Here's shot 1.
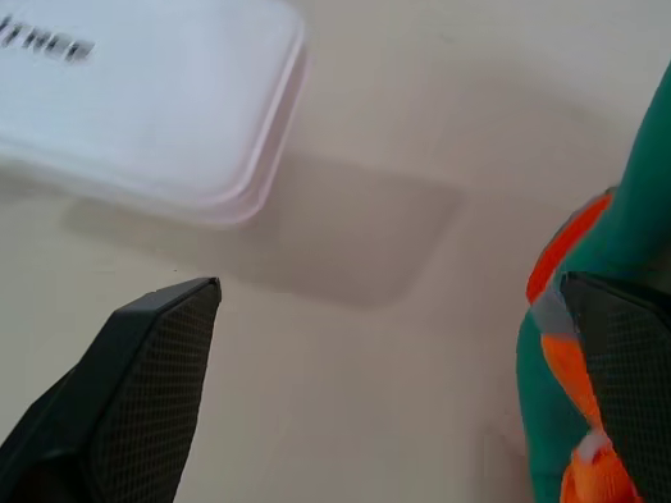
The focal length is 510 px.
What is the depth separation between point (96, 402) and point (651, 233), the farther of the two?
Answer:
0.031 m
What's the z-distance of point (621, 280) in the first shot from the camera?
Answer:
0.089 m
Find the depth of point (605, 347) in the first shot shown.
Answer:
0.086 m
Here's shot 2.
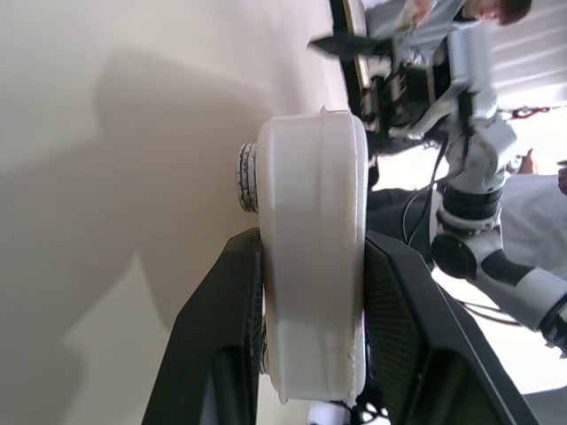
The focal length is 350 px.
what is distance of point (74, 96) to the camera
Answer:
0.085 m
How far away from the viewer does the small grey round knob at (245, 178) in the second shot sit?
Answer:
0.098 m
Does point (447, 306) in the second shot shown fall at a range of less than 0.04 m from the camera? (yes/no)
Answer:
no
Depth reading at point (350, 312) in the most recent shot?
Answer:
0.087 m
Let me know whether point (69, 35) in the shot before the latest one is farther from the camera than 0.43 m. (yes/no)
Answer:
no
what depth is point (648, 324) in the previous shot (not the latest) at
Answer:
0.073 m
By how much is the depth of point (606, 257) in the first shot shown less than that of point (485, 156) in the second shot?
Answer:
0.237 m
